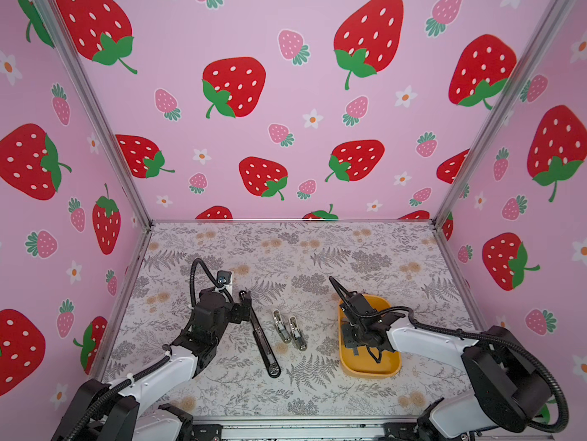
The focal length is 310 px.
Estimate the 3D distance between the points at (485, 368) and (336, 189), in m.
0.827
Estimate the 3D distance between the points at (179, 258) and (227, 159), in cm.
39.7
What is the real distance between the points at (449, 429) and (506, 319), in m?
0.478
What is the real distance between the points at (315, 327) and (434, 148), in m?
0.721
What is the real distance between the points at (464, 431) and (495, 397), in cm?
18.9
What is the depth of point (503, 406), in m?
0.447
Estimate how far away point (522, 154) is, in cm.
82.9
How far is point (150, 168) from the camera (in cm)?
107.8
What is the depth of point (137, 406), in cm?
44.0
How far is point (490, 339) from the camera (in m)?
0.500
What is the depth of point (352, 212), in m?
1.243
